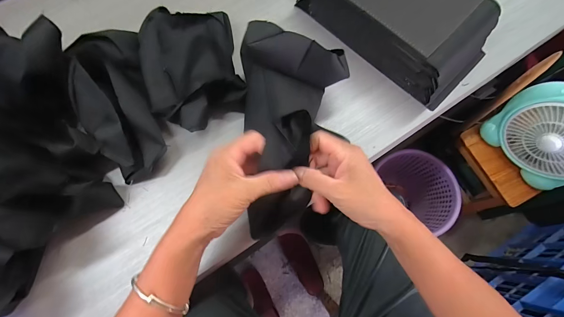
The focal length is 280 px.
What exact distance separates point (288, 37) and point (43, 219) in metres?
0.36

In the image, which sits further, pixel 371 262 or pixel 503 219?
pixel 503 219

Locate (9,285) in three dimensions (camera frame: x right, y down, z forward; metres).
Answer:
(-0.298, 0.139, 0.305)

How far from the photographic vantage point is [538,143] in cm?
63.4

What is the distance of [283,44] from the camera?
352mm

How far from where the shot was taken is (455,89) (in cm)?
45.9

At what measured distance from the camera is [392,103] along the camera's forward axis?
0.46 metres

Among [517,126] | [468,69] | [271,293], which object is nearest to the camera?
[468,69]

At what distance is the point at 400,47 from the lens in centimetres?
39.6

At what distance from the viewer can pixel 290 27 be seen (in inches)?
18.87

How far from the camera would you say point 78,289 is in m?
0.36

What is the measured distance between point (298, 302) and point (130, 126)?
898 mm

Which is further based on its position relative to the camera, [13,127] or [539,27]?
[539,27]

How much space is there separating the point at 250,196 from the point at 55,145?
258 millimetres

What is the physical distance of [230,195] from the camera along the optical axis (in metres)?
0.28

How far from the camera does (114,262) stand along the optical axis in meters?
0.37

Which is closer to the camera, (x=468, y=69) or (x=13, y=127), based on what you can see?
(x=13, y=127)

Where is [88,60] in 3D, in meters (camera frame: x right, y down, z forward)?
(-0.254, -0.129, 0.366)

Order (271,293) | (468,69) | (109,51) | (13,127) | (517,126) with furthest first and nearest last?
(271,293) > (517,126) > (468,69) > (109,51) > (13,127)

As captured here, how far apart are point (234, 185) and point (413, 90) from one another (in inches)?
12.81

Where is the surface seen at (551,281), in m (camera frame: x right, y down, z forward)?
(0.647, 0.297, 0.671)

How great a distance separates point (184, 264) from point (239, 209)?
0.245 ft

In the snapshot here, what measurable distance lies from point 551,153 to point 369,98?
49.6 cm
